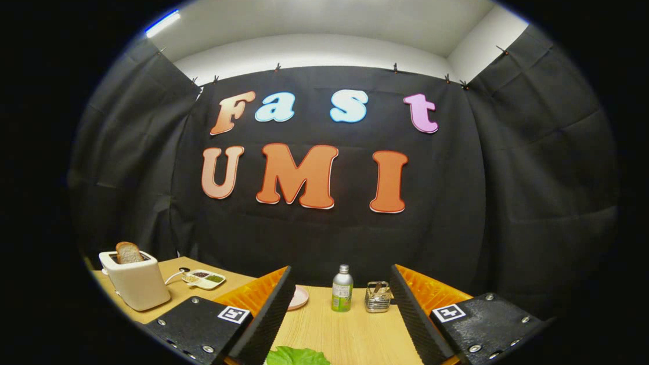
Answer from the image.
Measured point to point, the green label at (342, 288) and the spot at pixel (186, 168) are 1.200 m apart.
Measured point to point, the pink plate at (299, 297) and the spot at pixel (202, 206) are 0.814 m apart.
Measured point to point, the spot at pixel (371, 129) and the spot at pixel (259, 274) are 1.006 m apart.
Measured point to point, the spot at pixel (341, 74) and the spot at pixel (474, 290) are 1.696 m apart.
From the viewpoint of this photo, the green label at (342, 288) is 0.463 m away.
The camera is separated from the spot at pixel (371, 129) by 0.909 m.
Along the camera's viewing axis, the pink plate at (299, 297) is 0.522 m out.
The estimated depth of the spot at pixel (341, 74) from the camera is 1.064 m.
